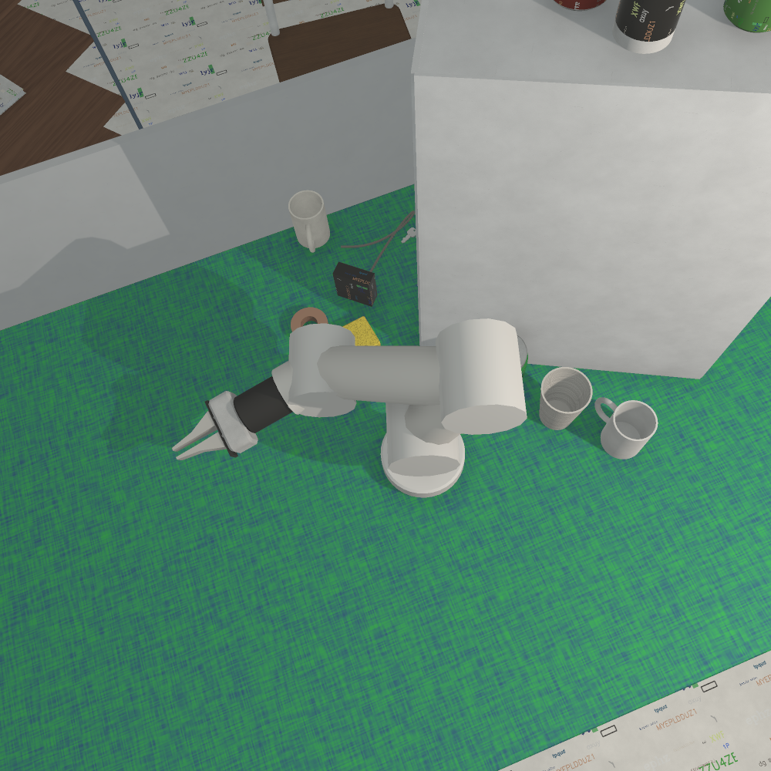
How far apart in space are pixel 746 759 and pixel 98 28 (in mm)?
3463

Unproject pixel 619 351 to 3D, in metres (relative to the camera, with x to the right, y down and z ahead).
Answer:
(0.399, -0.059, 1.237)

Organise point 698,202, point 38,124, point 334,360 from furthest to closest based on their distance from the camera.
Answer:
point 38,124 → point 334,360 → point 698,202

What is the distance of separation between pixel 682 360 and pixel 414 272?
517 millimetres

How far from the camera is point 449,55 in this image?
750 millimetres

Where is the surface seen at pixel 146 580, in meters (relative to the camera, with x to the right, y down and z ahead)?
(-0.400, 0.325, 1.212)

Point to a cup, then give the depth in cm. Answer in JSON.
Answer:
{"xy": [563, 397], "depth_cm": 127.5}

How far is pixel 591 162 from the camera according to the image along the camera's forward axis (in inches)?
32.50

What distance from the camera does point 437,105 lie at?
776 millimetres

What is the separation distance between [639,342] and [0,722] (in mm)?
1189

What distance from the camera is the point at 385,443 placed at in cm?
124.5

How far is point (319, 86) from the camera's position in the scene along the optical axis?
1429 mm

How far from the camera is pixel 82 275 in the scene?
64.89 inches

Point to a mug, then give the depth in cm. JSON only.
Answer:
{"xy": [630, 424], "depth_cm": 126.6}

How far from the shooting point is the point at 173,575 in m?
1.212

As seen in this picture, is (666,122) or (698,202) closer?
(666,122)

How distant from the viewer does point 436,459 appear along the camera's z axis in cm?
108.3

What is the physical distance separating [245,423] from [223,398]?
0.197 feet

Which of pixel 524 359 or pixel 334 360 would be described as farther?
pixel 524 359
